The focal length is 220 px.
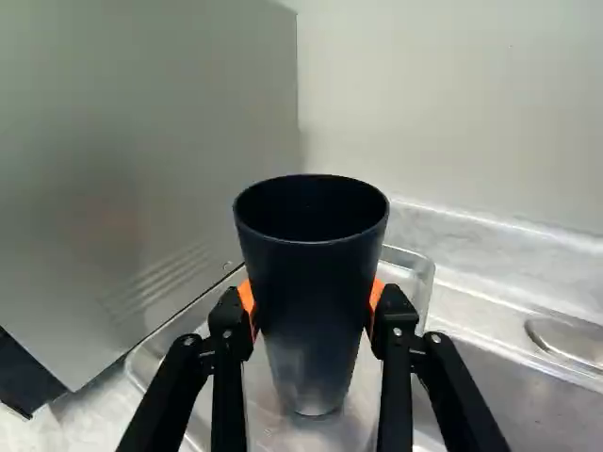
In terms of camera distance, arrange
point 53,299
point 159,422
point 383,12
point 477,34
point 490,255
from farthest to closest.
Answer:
1. point 490,255
2. point 383,12
3. point 477,34
4. point 53,299
5. point 159,422

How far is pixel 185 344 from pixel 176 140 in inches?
6.54

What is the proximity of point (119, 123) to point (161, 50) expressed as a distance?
0.212 ft

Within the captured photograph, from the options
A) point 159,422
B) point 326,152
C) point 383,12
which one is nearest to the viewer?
point 159,422

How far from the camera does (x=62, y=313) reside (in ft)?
0.519

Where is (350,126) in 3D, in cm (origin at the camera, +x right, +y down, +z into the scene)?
(6.6, -17.4, 36.5)

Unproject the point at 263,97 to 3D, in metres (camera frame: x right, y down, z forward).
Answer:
(-0.055, -0.161, 0.264)

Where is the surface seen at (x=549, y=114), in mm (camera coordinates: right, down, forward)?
(275, -137, 249)

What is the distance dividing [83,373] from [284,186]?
226mm

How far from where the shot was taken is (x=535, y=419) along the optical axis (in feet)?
0.695

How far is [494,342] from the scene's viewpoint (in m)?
0.254

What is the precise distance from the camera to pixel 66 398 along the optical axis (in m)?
0.198

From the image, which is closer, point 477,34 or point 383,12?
point 477,34

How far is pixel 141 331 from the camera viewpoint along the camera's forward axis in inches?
8.52

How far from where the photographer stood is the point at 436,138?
0.315 meters

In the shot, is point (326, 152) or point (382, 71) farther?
point (326, 152)

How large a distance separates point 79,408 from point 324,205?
0.282 meters

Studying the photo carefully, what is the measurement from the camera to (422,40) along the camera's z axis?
0.276 metres

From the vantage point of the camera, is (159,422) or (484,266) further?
(484,266)

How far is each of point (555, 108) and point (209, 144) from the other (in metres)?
0.381

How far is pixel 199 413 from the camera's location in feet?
0.618

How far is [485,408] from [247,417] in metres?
0.181

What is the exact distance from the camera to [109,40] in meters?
0.139
